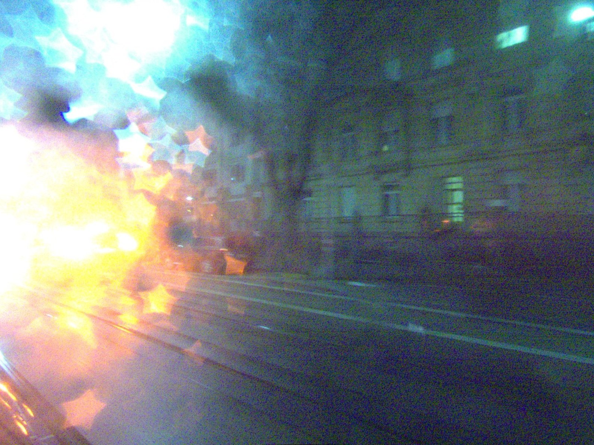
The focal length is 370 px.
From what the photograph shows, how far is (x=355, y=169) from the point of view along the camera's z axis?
2262cm

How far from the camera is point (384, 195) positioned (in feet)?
70.0

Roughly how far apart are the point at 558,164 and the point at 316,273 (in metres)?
11.4

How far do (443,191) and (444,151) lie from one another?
274 centimetres

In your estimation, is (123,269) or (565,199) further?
(565,199)

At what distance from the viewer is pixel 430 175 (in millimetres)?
19170

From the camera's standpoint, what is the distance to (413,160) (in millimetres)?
19793

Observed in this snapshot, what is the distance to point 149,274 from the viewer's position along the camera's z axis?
1419cm

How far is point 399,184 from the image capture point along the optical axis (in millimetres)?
20425

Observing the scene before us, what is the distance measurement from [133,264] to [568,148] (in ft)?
55.9

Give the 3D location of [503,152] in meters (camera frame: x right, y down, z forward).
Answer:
(9.40, -3.11, 16.55)

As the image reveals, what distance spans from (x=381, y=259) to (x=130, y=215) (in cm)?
4199

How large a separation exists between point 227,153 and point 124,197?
24.4 m

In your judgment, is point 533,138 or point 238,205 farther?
point 238,205

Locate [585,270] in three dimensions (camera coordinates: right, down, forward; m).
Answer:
(9.08, 1.46, 11.35)

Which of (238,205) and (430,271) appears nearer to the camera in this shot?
(430,271)

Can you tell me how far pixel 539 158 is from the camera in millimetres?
15652

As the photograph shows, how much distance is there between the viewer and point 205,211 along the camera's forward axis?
33604mm

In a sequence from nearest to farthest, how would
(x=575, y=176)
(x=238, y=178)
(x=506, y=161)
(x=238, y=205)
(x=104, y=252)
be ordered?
(x=104, y=252) < (x=575, y=176) < (x=506, y=161) < (x=238, y=205) < (x=238, y=178)

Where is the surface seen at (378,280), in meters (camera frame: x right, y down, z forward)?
(2.41, 1.66, 10.86)

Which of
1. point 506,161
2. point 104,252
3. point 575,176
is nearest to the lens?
point 104,252

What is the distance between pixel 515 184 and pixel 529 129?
2.39m

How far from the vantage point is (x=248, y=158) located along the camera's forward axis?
95.6 feet
